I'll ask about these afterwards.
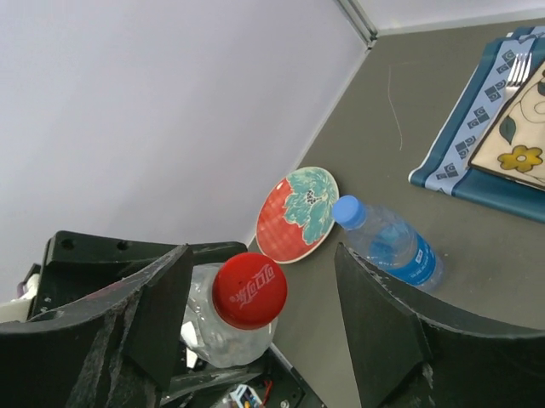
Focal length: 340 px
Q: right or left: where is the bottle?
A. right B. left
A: A
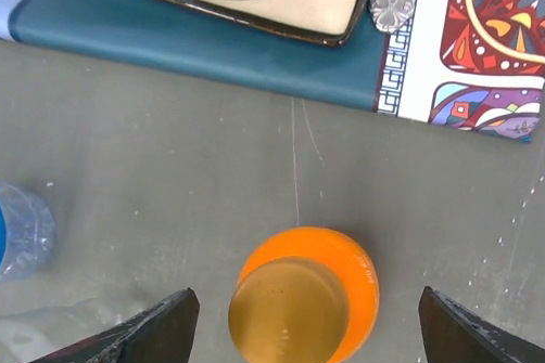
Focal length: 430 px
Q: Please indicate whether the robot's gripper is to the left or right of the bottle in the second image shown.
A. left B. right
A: B
